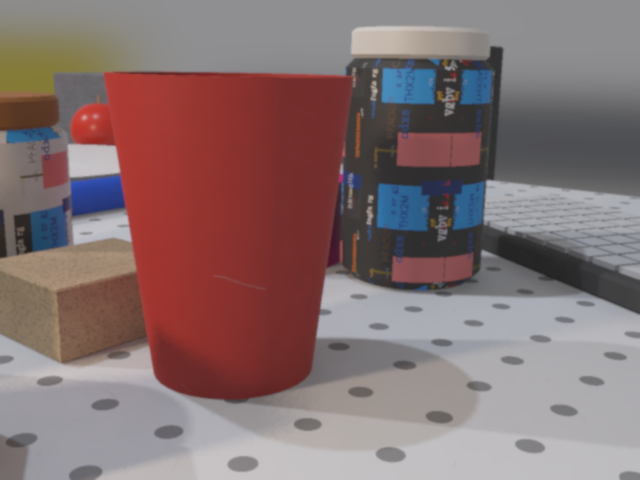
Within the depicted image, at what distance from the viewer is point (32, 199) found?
0.351 metres

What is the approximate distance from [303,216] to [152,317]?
65mm

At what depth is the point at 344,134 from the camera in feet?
0.859

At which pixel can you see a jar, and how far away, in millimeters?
(416, 156), 368 millimeters

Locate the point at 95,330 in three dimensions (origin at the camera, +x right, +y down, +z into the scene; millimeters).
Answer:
(-89, 36, 296)

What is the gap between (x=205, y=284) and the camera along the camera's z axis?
0.245 metres

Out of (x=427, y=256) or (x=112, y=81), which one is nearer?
(x=112, y=81)

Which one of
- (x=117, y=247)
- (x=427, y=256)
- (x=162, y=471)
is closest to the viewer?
(x=162, y=471)

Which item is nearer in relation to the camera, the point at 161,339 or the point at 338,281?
the point at 161,339

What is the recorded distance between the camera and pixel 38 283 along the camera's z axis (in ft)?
0.949

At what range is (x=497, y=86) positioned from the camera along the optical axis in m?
1.840

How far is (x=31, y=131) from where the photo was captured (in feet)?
1.148

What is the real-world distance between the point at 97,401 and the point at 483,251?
0.941ft

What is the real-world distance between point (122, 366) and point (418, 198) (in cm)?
16.7

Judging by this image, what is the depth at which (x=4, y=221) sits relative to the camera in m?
0.343

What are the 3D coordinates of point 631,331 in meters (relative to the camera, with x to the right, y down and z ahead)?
(0.139, 0.041, 0.335)

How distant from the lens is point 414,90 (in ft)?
1.185

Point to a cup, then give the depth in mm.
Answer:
(230, 220), 237 mm

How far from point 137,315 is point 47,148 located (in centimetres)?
10.2
